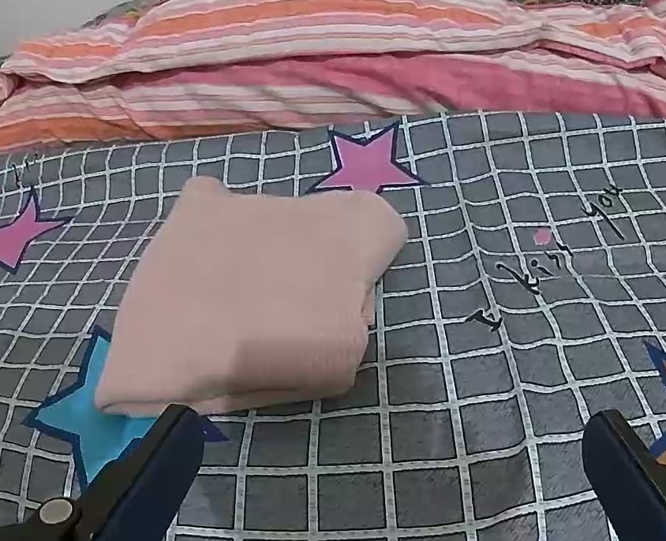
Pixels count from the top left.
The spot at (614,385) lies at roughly 0.27m from the camera.
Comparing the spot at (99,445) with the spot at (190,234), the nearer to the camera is the spot at (99,445).
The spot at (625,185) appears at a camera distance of 0.44m.
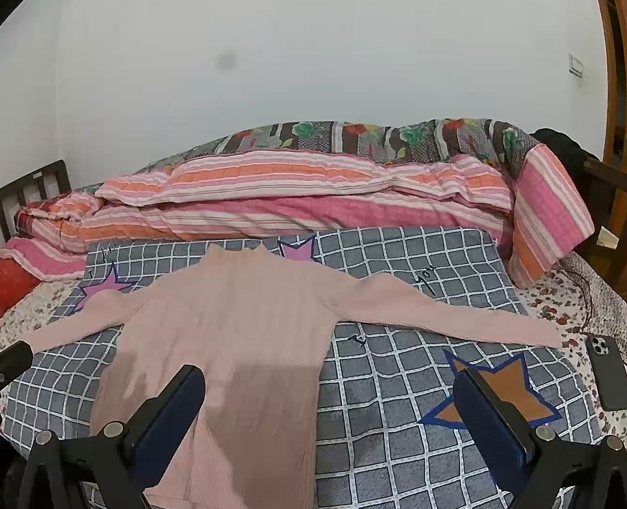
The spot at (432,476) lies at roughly 0.21m from the camera.
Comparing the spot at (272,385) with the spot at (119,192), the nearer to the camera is the spot at (272,385).
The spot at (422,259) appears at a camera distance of 0.55m.
